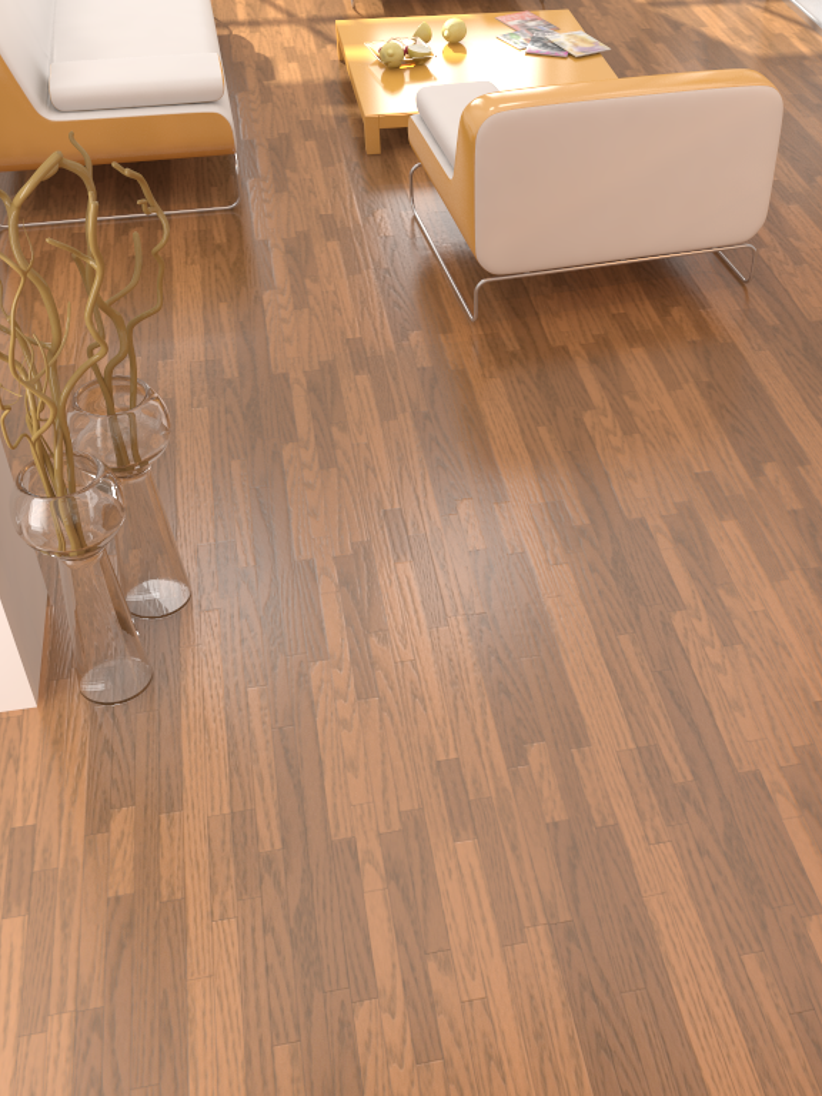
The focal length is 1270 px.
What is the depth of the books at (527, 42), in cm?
516.2
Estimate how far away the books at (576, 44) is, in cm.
510.1
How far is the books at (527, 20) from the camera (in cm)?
528.9
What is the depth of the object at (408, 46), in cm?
491.0
